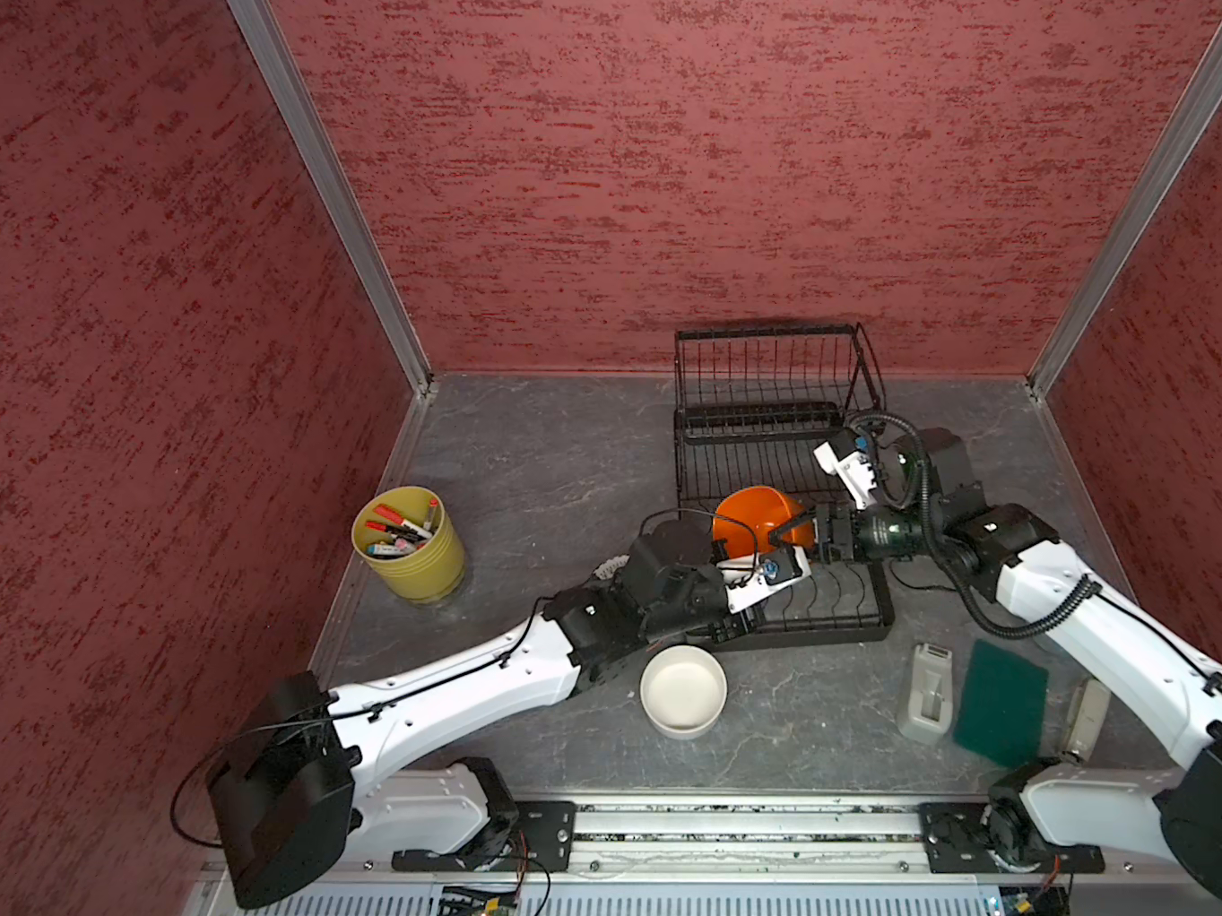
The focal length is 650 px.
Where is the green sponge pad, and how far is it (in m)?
(1001, 709), 0.852 m
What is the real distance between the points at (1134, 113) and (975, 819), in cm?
94.9
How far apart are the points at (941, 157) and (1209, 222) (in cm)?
36.2
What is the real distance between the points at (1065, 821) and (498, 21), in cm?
106.9
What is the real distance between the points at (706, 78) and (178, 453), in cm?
76.1
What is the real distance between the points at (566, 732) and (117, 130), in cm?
80.2
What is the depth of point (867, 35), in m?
0.809
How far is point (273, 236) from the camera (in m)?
0.850
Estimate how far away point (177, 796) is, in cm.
41.2
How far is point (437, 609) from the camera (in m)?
0.929
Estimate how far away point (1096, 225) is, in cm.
103.4
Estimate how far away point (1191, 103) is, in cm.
86.4
